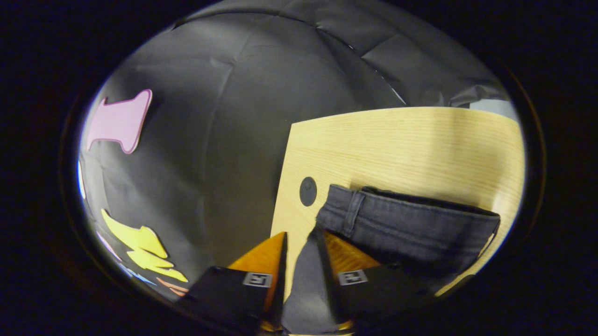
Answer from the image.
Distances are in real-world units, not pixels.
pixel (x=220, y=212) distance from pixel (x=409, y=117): 388 millimeters
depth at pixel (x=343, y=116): 203 millimeters
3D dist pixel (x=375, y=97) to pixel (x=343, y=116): 379 millimeters
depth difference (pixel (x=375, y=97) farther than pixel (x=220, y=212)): 131 millimeters
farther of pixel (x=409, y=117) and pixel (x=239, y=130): pixel (x=239, y=130)
